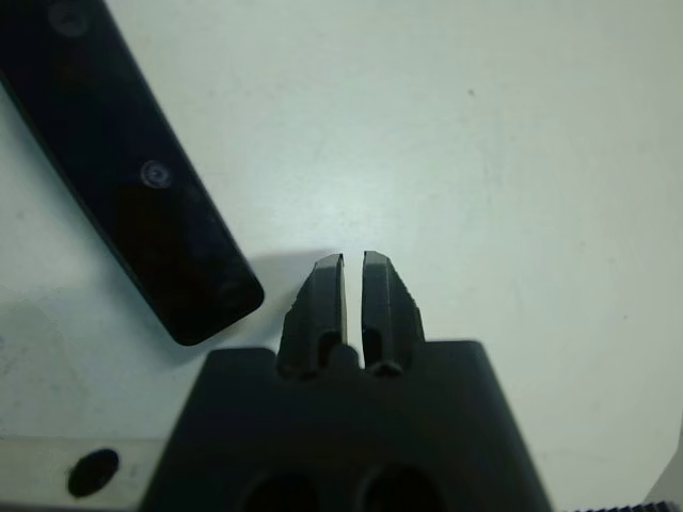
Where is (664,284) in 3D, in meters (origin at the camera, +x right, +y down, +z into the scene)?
(0.334, 0.011, 0.333)

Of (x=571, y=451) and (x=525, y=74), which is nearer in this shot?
(x=525, y=74)

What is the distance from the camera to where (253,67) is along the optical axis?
10.4 centimetres

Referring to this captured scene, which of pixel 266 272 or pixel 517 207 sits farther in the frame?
pixel 517 207

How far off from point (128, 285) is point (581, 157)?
0.866ft

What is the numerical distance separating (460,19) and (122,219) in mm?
164

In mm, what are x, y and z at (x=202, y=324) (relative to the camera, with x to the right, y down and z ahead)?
(-44, 15, 92)

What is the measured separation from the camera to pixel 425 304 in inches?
6.20

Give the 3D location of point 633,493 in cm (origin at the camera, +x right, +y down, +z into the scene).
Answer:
(35.9, 28.1, 38.8)

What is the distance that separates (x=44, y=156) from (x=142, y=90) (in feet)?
0.104

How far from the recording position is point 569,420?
0.257m

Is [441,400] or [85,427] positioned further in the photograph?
[85,427]

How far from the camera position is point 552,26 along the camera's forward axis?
0.590ft

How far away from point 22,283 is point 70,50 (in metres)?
0.060

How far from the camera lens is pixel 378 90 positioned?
0.128m

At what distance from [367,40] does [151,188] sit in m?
0.099

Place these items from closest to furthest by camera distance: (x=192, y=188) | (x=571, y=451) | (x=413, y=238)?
(x=192, y=188) < (x=413, y=238) < (x=571, y=451)

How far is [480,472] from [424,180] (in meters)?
0.125

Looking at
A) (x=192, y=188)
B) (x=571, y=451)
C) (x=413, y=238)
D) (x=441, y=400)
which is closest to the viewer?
(x=441, y=400)

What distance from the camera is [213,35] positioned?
97mm

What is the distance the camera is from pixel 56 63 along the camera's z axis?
7.0 cm

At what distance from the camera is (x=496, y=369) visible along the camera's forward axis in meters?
0.195

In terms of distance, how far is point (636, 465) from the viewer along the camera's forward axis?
0.373 metres
